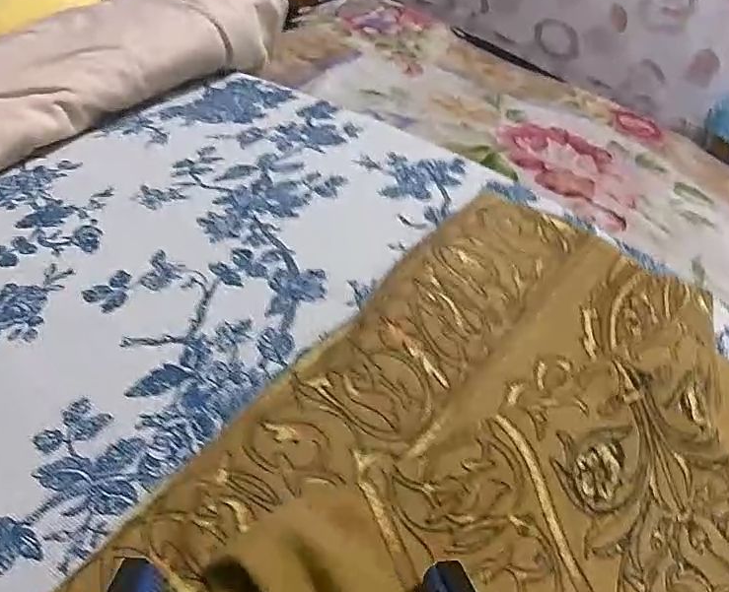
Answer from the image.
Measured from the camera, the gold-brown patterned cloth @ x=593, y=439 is 6.0 inches away.
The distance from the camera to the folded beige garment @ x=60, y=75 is 11.5 inches.
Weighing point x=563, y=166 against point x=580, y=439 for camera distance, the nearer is point x=580, y=439.
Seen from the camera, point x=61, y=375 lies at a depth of 7.0 inches.
